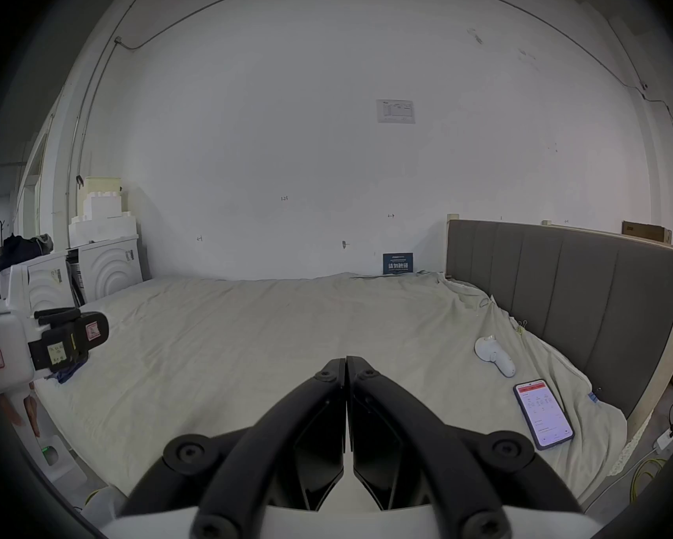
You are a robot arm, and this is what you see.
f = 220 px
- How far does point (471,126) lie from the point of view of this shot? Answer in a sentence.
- Seen from the camera, point (471,126) lies at a depth of 101.5 cm.
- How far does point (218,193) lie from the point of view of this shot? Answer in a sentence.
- Seen from the camera, point (218,193) lies at a depth of 125.5 cm.
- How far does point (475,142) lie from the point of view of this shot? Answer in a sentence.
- Seen from the camera, point (475,142) lies at a depth of 103.9 cm.
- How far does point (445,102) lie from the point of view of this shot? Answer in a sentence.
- Seen from the camera, point (445,102) lies at a depth of 99.9 cm.
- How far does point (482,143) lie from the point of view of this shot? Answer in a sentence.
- Seen from the camera, point (482,143) lies at a depth of 103.4 cm.
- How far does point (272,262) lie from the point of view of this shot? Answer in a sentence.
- Seen from the camera, point (272,262) lies at a depth of 131.6 cm.
